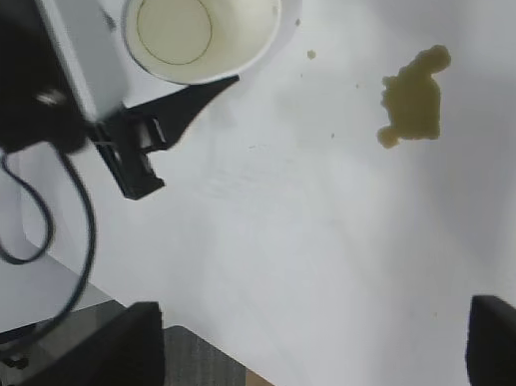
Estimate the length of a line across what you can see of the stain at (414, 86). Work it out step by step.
Real size ≈ 5.5 cm
Edges: (410, 139), (418, 54)
Apparent size = √((418 − 410)² + (139 − 54)²) = 85 px
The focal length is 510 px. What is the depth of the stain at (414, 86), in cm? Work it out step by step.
Distance from the camera = focal length × real size / apparent size = 510 × 5.5 / 85 = 33.0 cm
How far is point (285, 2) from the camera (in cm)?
40.8
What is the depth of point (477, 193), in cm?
31.9
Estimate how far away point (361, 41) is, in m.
0.364
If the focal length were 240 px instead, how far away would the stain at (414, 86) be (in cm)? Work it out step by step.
Distance from the camera = focal length × real size / apparent size = 240 × 5.5 / 85 = 15.5 cm
